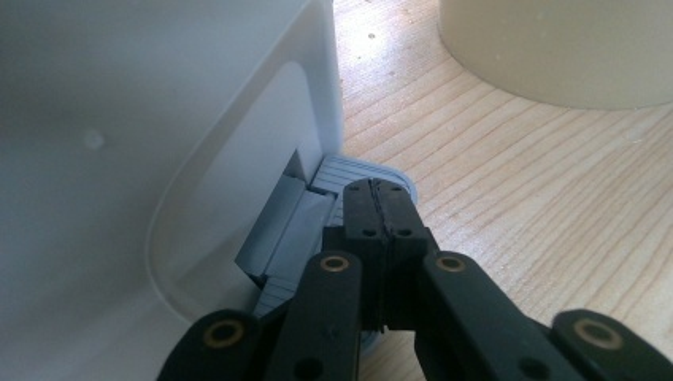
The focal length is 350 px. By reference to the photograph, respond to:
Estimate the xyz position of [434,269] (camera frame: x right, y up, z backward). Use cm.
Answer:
(1.9, -1.5, -6.8)

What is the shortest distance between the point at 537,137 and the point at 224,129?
0.418ft

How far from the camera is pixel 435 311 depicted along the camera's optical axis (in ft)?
0.20

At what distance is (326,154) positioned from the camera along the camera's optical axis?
11.8 cm

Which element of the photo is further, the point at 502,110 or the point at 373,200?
the point at 502,110

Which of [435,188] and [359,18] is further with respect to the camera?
[359,18]

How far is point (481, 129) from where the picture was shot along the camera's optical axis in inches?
5.69

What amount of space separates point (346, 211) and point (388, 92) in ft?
0.31

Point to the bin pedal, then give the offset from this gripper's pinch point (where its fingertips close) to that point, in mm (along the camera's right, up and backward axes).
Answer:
(349,172), offset (-5, 8, -5)

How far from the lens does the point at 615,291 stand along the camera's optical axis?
105mm

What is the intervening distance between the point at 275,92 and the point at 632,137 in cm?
14.1

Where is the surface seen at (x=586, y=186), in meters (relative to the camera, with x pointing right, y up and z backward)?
(0.091, 0.002, -0.125)

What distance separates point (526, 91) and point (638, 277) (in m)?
0.08

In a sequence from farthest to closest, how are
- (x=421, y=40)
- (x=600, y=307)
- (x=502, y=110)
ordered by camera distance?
(x=421, y=40) > (x=502, y=110) > (x=600, y=307)

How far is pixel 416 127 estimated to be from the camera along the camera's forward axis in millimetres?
149

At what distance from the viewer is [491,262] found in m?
0.11

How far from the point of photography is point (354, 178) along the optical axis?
0.11 m

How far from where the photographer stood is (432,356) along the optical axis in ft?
0.22
